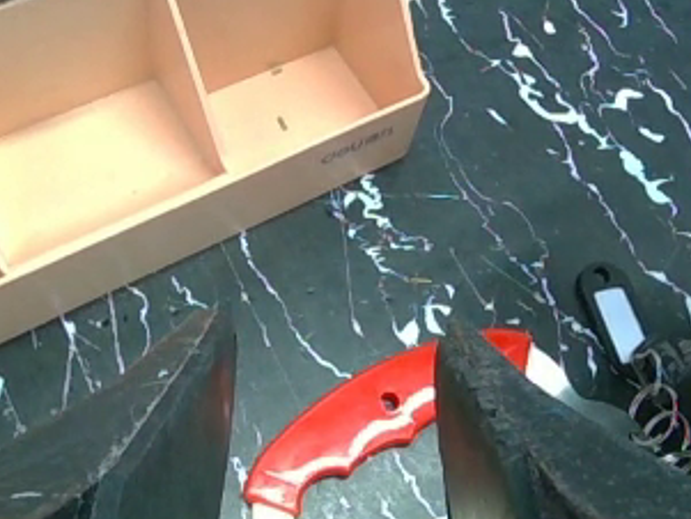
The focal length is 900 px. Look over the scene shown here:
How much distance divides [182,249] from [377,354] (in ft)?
0.264

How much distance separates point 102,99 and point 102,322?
81 millimetres

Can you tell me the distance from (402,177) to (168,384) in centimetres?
26.2

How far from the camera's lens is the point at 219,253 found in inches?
13.29

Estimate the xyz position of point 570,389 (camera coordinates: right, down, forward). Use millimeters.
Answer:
(82, 47, 332)

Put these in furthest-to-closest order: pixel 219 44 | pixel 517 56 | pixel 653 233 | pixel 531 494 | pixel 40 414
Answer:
pixel 517 56 → pixel 653 233 → pixel 219 44 → pixel 40 414 → pixel 531 494

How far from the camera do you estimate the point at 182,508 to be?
0.106 metres

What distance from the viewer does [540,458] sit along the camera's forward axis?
8.6cm

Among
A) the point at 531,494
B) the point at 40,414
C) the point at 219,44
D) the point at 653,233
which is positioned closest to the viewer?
the point at 531,494

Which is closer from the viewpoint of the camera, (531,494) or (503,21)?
(531,494)

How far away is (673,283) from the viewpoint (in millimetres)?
358

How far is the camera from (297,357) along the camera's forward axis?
32.4cm

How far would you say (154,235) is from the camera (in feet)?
1.009

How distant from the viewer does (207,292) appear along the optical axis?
330mm

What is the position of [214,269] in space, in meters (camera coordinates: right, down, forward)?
(-0.049, 0.004, 0.334)

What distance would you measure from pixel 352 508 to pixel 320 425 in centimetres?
2.9

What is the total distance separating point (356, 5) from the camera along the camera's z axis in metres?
0.348

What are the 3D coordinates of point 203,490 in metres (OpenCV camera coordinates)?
(-0.019, 0.031, 0.121)

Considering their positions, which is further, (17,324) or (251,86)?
(251,86)

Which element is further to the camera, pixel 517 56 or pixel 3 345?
pixel 517 56

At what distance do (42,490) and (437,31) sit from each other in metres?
0.351

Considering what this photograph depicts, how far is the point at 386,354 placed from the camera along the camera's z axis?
1.080ft

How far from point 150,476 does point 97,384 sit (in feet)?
0.760
